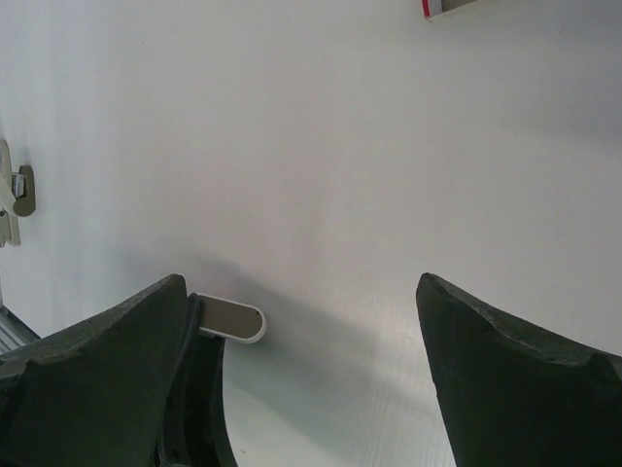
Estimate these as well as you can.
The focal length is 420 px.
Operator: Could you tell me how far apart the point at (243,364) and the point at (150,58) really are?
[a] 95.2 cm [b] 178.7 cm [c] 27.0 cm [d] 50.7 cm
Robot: [c] 27.0 cm
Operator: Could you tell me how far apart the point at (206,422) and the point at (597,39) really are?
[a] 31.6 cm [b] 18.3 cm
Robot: [a] 31.6 cm
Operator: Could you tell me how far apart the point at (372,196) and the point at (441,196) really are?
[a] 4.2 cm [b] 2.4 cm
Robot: [a] 4.2 cm
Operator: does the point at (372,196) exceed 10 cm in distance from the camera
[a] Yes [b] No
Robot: [a] Yes
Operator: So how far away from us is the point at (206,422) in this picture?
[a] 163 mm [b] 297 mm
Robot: [b] 297 mm
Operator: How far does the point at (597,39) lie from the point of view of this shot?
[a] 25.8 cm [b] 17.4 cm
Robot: [b] 17.4 cm
